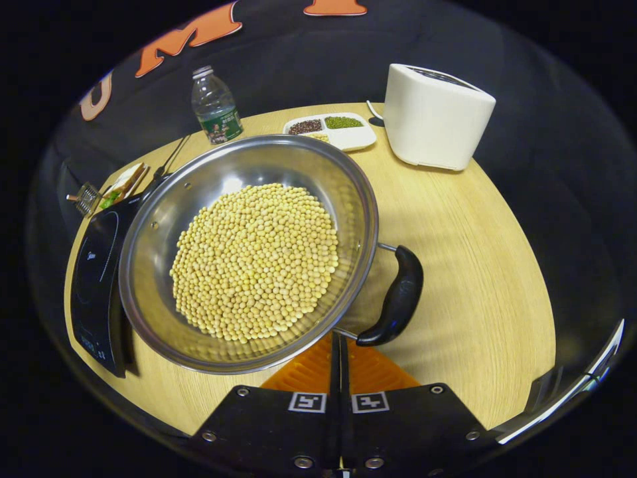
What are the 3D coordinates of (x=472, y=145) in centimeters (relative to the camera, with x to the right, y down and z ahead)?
(20.8, -15.5, 22.3)

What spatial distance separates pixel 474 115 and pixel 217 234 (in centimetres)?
34.5

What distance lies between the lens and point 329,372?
0.087 m

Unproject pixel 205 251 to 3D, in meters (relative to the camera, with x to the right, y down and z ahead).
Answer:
(-0.122, 0.012, 0.214)

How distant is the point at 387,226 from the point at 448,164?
161 mm

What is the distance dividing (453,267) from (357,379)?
0.180 meters

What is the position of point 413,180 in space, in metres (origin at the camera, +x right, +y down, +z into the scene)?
(0.128, -0.095, 0.271)

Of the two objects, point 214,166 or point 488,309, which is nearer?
point 488,309

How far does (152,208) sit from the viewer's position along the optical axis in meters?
0.209

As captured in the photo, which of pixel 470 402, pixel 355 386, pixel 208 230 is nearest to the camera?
pixel 355 386

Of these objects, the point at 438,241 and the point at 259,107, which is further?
the point at 259,107

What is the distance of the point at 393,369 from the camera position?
8.4 centimetres

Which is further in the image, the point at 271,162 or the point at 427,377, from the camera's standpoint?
the point at 271,162

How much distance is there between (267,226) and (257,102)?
55.2 cm

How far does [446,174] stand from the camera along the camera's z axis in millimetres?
273

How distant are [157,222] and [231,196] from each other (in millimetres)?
104

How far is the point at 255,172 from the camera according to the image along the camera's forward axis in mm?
247

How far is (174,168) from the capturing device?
40.5 cm

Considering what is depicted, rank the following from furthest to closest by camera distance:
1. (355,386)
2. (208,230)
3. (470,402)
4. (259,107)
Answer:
(259,107)
(208,230)
(470,402)
(355,386)

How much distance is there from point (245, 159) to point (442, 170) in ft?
0.897

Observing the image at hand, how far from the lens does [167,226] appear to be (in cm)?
22.3

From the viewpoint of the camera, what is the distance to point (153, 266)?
20.0 centimetres

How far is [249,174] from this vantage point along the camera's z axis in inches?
9.79
